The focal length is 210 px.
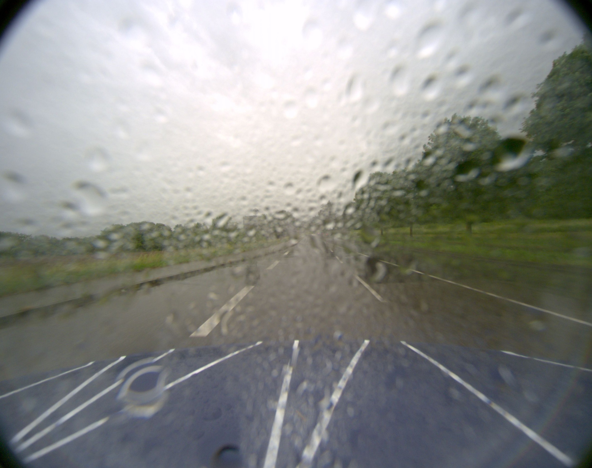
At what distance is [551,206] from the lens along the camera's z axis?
47.5 meters

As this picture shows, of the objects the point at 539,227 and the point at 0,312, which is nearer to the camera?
the point at 0,312

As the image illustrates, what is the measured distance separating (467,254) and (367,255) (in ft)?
17.5

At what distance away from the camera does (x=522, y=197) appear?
50.3 ft

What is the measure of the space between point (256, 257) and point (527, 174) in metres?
20.1

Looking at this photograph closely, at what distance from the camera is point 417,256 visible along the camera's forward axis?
16.2 metres

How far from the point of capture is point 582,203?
42.7 m

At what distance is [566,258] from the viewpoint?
7.98 meters

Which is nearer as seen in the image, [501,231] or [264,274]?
[264,274]

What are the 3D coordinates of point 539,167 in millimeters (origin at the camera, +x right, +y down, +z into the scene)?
(18465, -5217, 15840)

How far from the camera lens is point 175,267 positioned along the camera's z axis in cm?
1039

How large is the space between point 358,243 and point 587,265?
2327cm

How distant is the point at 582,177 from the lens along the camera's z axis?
44632 millimetres

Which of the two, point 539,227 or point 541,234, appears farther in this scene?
point 539,227

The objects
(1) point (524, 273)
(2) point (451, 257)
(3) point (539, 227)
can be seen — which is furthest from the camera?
(3) point (539, 227)

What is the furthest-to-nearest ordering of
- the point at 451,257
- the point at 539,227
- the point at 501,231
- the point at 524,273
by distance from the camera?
1. the point at 501,231
2. the point at 539,227
3. the point at 451,257
4. the point at 524,273

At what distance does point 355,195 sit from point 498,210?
23222 mm

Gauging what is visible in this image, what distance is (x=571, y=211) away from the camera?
4617 cm

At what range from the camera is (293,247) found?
22429mm

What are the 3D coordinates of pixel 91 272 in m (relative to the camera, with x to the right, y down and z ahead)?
(-8.67, 1.50, 8.77)

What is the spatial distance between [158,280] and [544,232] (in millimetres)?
34532

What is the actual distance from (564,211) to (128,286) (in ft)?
252

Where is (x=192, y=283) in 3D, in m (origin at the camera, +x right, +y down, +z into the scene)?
(-3.82, 1.72, 7.60)
